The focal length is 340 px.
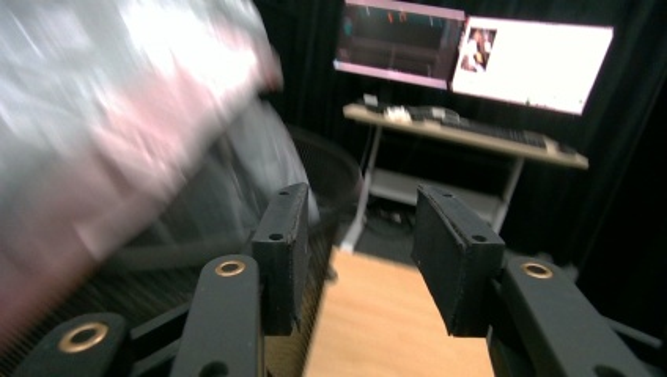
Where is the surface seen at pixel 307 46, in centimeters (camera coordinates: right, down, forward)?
(-15.2, -85.2, 204.5)

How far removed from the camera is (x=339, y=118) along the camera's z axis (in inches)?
84.05

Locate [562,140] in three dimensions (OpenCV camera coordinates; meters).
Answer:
(1.221, -0.254, 1.807)

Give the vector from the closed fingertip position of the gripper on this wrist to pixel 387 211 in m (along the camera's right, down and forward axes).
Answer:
(0.353, 0.146, 2.150)

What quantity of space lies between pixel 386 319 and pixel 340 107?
1.78 meters

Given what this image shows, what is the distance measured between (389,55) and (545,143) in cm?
83.3

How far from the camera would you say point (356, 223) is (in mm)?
1998

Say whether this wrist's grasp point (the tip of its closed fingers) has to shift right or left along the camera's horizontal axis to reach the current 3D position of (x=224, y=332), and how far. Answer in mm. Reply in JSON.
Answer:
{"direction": "left", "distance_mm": 25}

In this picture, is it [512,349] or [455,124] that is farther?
[455,124]

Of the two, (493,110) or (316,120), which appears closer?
(493,110)

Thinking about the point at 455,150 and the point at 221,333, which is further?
the point at 455,150

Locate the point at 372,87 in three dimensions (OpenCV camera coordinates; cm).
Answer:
(22.9, -59.3, 200.3)

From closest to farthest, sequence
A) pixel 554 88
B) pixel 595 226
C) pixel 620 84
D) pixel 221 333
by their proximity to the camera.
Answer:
pixel 221 333 < pixel 554 88 < pixel 620 84 < pixel 595 226

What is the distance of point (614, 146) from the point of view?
1.75 m

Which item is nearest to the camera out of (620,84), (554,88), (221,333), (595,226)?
(221,333)

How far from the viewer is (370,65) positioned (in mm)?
1760

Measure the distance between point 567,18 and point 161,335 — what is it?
2.16m

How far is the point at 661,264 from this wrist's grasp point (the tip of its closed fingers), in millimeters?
1310

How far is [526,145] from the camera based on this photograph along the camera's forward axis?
1396 millimetres

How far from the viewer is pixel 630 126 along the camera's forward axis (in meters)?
1.71

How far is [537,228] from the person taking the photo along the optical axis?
1982mm

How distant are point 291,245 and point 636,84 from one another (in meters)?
2.24

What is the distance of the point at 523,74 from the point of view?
1.55m

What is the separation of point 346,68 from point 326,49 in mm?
342

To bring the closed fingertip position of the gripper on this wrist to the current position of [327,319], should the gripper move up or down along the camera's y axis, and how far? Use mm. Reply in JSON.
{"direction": "down", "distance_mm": 171}

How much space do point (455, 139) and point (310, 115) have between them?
108.3cm

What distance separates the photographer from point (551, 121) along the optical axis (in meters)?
1.80
